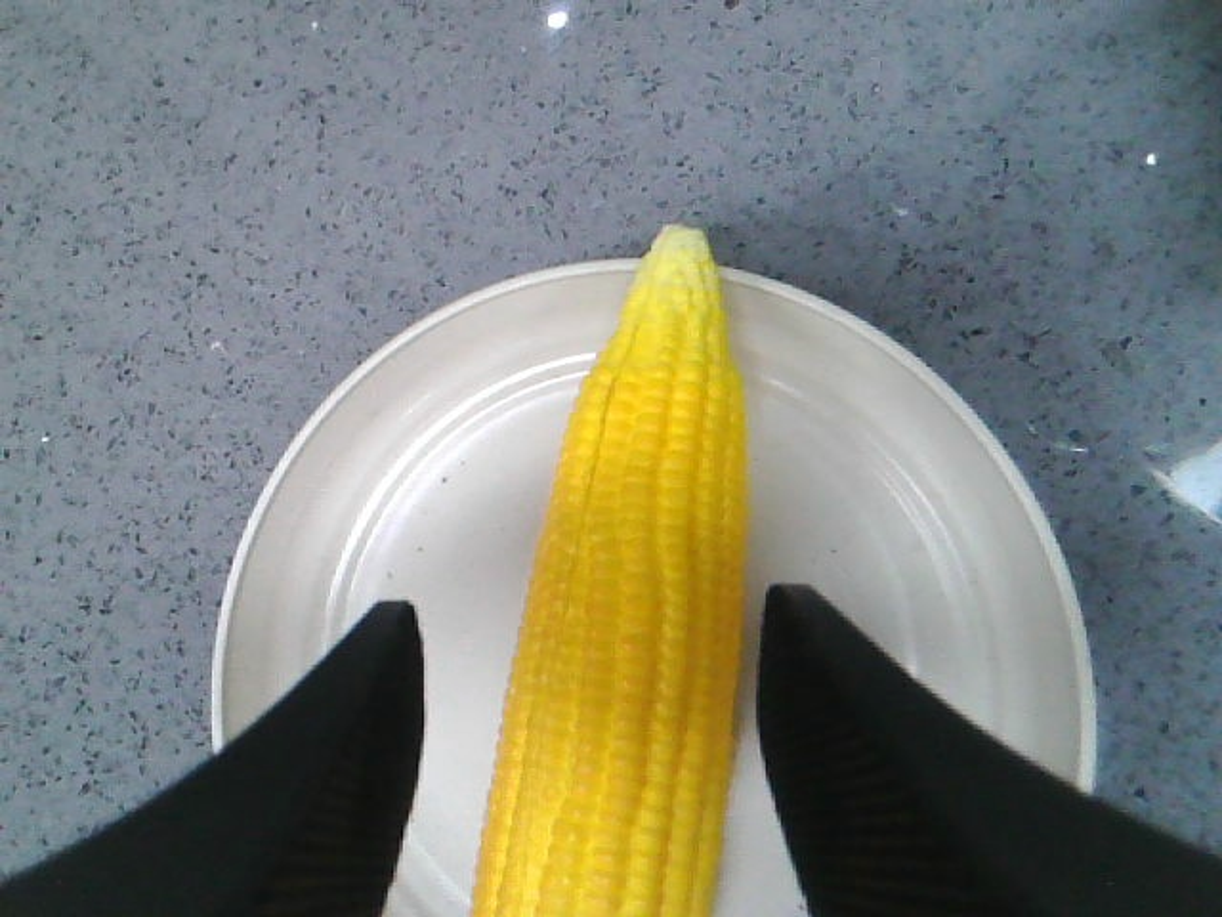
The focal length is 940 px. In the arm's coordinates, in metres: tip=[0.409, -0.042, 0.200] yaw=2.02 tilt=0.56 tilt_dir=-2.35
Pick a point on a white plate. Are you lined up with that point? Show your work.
White plate: pixel (409, 491)
Where the gripper would land: (642, 634)
Gap right in the picture ≈ -0.066 m
Gap up in the picture ≈ 0.031 m
Picture right, in the arm's axes = (cos(yaw), sin(yaw)) = (cos(2.02), sin(2.02)) = (-0.434, 0.901)
Picture up, in the arm's axes = (-sin(yaw), cos(yaw)) = (-0.901, -0.434)
Move = gap right * picture right + gap up * picture up = -0.066 * (-0.434, 0.901) + 0.031 * (-0.901, -0.434) = (0.001, -0.073) m
Target = tip + move = (0.409, -0.042) + (0.001, -0.073) = (0.410, -0.115) m
Distance to move = sqrt(0.001^2 + (-0.073)^2) = 0.073 m
Lined up (within 0.02 m)? 0.073 >= 0.02, so no
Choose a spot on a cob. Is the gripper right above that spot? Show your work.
Cob: pixel (617, 726)
Where the gripper would land: (642, 634)
Gap right in the picture ≈ -0.005 m
Gap up in the picture ≈ -0.017 m
Picture right, in the arm's axes = (cos(yaw), sin(yaw)) = (cos(2.02), sin(2.02)) = (-0.434, 0.901)
Picture up, in the arm's axes = (-sin(yaw), cos(yaw)) = (-0.901, -0.434)
Move = gap right * picture right + gap up * picture up = -0.005 * (-0.434, 0.901) + (-0.017) * (-0.901, -0.434) = (0.017, 0.003) m
Target = tip + move = (0.409, -0.042) + (0.017, 0.003) = (0.426, -0.039) m
Distance to move = sqrt(0.017^2 + 0.003^2) = 0.017 m
Lined up (within 0.02 m)? 0.017 < 0.02, so yes
